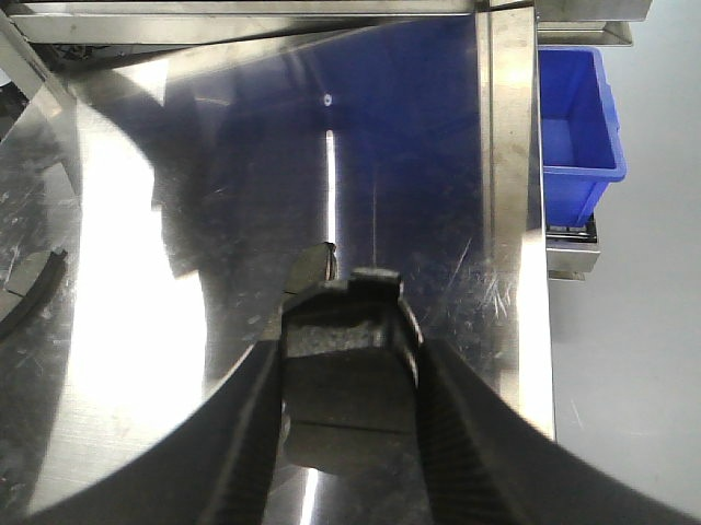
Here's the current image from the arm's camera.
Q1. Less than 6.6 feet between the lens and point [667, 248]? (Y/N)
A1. Y

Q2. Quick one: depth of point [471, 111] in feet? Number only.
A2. 1.6

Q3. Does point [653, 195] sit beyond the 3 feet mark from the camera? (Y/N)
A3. Y

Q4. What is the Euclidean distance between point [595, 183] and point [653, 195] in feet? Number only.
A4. 1.7

